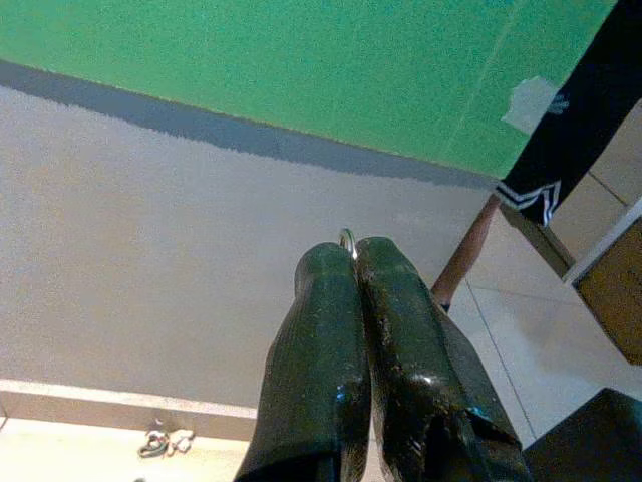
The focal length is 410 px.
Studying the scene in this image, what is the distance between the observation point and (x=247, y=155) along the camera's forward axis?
37.9cm

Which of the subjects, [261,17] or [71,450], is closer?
[261,17]

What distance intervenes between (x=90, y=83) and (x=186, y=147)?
0.09 metres

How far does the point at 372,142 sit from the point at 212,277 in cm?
24.9

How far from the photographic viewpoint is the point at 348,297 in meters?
0.07

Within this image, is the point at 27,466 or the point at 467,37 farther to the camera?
the point at 27,466

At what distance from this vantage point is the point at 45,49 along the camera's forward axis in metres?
0.32

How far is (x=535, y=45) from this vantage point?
0.32 meters

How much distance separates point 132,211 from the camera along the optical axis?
426 mm

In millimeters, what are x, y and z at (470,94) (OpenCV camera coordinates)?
(126, -119, 341)

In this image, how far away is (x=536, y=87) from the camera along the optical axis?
0.34 meters

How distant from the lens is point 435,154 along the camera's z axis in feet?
1.23

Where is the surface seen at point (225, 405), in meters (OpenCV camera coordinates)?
(-0.170, 0.298, 0.716)

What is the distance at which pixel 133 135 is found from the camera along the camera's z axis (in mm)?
370

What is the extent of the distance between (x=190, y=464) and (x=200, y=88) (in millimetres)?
685
